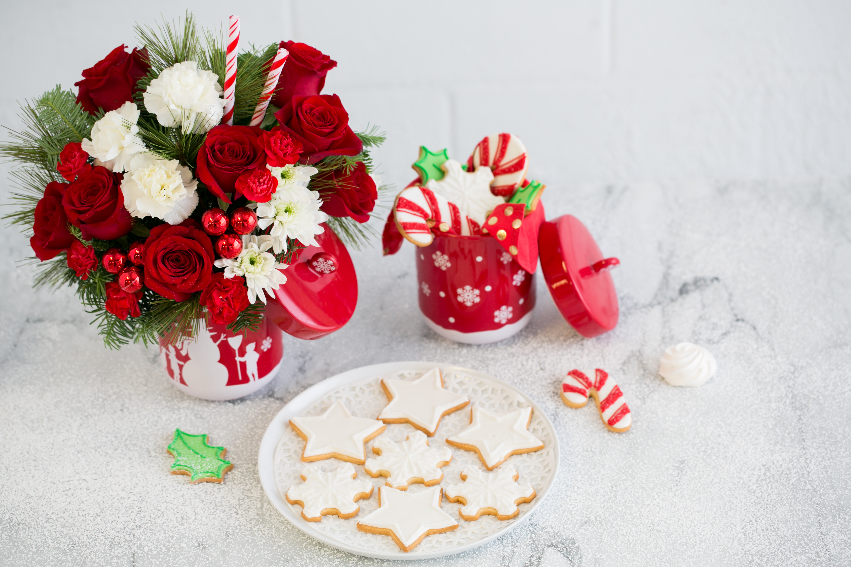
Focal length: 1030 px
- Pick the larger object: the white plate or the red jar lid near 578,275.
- I think the white plate.
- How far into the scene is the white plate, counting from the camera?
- Somewhere near 99.6 cm.
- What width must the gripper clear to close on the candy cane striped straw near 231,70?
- 0.9 cm wide.
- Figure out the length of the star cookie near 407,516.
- close to 7.8 cm
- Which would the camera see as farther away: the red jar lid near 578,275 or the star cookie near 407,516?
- The red jar lid, by depth.
